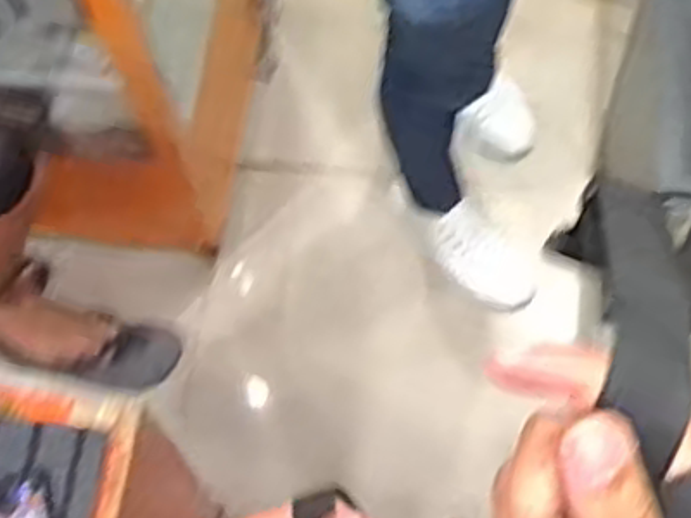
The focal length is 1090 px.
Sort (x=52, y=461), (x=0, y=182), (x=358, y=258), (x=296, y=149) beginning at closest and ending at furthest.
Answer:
(x=52, y=461), (x=0, y=182), (x=358, y=258), (x=296, y=149)

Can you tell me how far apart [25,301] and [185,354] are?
29.2 centimetres

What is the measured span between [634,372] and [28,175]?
42.05 inches

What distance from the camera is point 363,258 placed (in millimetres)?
1727

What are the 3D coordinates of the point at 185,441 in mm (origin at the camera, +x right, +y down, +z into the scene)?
(-256, 293, 1757)

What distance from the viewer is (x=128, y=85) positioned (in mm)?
1307

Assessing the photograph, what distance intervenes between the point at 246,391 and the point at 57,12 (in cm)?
73.2

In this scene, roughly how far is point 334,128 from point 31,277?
0.605 m

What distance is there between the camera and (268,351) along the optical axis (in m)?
1.759

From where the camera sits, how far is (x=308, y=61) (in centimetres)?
203.6

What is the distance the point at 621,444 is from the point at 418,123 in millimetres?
1212

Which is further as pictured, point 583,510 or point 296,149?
point 296,149

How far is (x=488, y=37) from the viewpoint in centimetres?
129.6

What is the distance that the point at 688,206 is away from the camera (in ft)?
4.295

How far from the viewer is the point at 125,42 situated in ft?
4.125

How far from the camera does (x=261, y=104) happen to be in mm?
2003

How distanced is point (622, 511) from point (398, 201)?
142.0cm

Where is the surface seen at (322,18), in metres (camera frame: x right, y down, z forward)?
(-0.043, -0.451, 2.043)

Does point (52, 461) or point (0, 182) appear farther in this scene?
point (0, 182)

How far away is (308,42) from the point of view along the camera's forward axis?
81.13 inches

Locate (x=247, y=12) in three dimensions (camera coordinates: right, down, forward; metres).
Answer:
(-0.160, -0.406, 1.805)

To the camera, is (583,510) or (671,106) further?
(671,106)

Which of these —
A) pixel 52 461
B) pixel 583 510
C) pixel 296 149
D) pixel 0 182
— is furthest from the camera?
pixel 296 149
